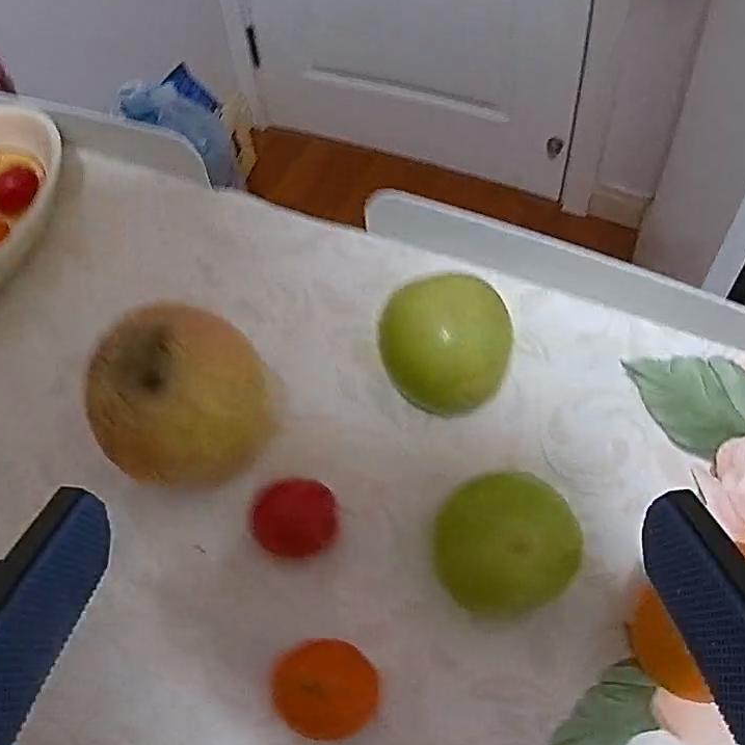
- Can you tell whether the red fruit at (296,524) is broader than 10 mm? Write 1 for yes and 0 for no.
- 1
- How far from the camera would you say the large orange at (660,650) is? Roughly is fine.
- Around 169 mm
